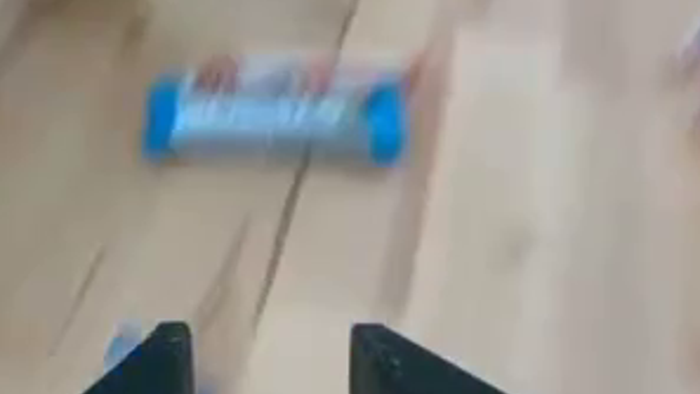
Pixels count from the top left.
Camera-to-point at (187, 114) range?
~26.9 cm
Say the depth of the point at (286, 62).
~30.5 cm
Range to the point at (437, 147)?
~29.7 cm
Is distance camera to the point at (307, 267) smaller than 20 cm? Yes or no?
No
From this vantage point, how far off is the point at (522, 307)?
~26.1 cm
